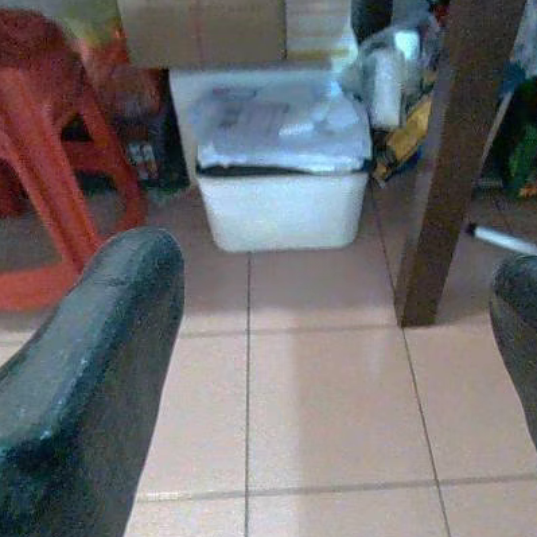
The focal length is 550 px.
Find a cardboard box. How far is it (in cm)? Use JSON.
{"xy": [181, 26], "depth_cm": 101.3}
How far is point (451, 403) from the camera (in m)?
0.89
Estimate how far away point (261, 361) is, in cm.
94.3
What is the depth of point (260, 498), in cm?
79.1
